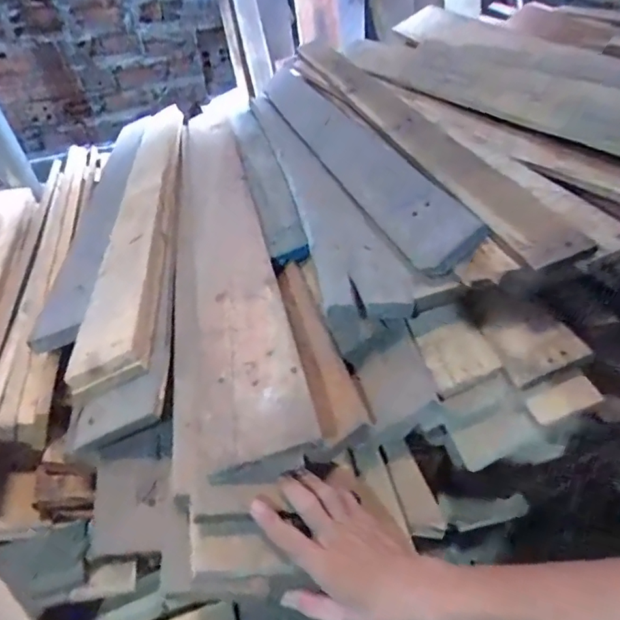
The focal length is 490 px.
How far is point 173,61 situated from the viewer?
183.1cm

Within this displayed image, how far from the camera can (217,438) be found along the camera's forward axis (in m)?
0.49

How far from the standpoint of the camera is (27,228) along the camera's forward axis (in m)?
1.27

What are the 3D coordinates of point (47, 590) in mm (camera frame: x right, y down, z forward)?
(-372, 398, 696)

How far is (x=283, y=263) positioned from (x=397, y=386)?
27.7 cm

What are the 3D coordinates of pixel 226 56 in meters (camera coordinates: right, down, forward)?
(-0.309, -0.941, 1.819)

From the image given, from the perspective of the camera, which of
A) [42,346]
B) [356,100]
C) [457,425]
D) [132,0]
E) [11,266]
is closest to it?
[457,425]

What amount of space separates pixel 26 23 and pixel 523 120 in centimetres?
160.4

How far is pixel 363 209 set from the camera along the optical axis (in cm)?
78.2

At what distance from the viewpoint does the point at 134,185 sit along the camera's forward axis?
1.02m

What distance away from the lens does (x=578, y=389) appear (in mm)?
556

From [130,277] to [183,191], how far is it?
42.3 cm

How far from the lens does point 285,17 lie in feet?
5.72

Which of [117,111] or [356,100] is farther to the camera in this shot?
[117,111]

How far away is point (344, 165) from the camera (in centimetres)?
88.0

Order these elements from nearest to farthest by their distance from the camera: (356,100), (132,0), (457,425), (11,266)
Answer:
(457,425) < (356,100) < (11,266) < (132,0)

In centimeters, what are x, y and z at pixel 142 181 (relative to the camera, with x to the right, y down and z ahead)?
(-34.5, -26.5, 101.0)

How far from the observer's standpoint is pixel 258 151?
1179mm

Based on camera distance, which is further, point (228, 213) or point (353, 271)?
point (228, 213)

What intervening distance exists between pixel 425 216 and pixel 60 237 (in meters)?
0.84

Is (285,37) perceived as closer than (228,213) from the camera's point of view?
No

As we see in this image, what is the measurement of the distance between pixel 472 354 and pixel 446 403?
7.0 centimetres

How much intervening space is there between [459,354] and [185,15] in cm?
172.5
